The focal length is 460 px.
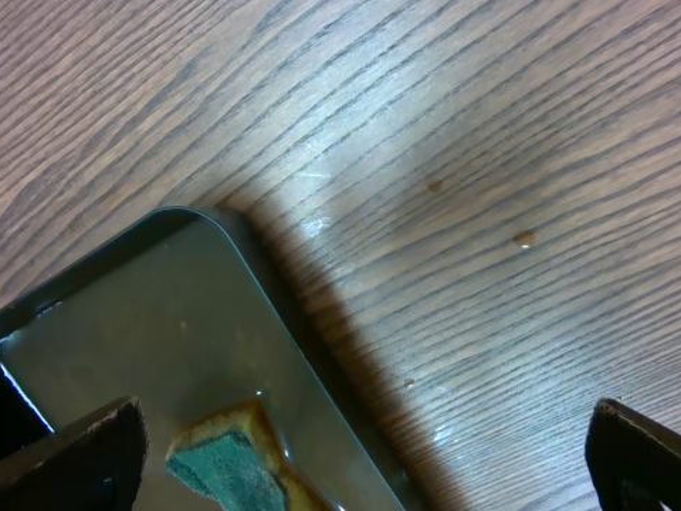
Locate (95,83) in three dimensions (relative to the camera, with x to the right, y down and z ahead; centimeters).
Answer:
(-11.4, -8.1, 22.0)

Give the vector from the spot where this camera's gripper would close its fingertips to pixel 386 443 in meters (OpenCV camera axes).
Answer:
(0.020, 0.067, 0.153)

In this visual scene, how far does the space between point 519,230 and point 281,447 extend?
171mm

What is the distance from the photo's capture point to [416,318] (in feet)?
0.744

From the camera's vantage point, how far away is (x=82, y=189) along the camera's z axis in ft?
0.772

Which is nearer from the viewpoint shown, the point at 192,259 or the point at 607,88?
the point at 607,88

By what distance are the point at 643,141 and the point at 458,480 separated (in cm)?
19.3

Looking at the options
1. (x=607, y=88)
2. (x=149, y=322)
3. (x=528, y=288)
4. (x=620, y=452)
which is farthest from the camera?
(x=149, y=322)

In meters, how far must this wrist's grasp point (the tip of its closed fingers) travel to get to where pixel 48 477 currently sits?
0.054

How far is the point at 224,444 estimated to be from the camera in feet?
0.769

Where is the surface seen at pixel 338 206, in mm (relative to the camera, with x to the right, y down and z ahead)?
(-1, -23, 218)

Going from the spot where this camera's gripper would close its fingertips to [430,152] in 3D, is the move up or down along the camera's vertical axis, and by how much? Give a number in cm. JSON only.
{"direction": "up", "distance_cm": 8.1}

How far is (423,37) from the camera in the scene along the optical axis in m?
0.193

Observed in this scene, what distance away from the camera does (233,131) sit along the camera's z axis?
0.216m

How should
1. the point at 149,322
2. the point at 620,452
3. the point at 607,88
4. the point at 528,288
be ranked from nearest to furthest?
the point at 620,452 → the point at 607,88 → the point at 528,288 → the point at 149,322

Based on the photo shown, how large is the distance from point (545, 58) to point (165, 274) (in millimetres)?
204

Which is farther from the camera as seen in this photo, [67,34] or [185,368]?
[185,368]

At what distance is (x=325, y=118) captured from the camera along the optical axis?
0.682ft

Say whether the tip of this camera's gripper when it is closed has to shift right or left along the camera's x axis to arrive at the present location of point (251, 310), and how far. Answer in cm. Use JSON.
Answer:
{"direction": "left", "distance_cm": 4.9}

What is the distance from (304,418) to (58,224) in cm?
16.2

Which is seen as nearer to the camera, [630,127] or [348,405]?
[630,127]

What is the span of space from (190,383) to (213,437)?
0.033 metres

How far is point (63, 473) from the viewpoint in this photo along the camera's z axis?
0.074 metres

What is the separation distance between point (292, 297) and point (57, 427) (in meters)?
0.167

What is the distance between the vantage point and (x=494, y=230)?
210mm

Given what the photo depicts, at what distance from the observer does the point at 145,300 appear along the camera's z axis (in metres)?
0.244

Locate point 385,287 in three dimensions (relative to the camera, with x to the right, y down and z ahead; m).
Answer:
(0.022, 0.016, 0.225)
